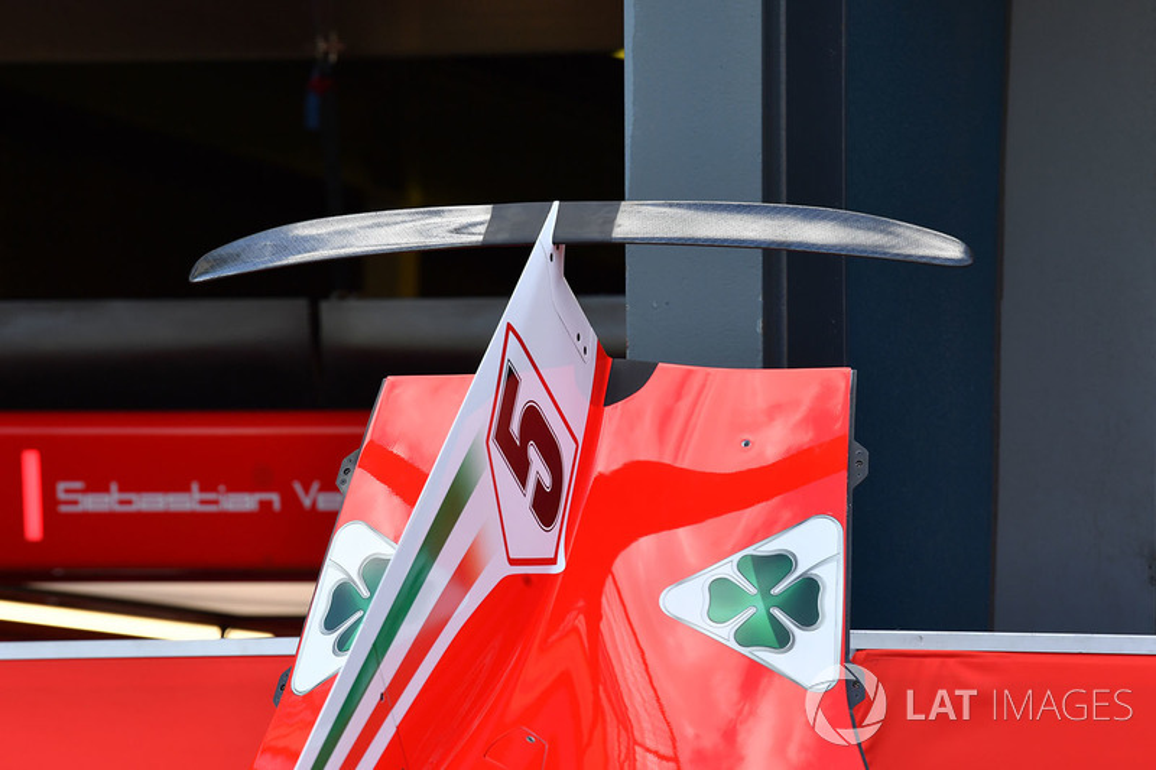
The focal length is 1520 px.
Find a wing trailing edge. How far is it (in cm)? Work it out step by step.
Position in the image: (588, 230)
Edges: (195, 265), (958, 241)
Apparent span = sqrt((958 - 195)^2 + (265 - 241)^2) = 763 px
Real span ≈ 83.0 cm
Depth = focal length * real span / apparent span = 1520 * 83.0 / 763 = 165.3 cm
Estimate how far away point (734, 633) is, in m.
1.500
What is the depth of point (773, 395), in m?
1.653
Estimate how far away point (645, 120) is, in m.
2.121
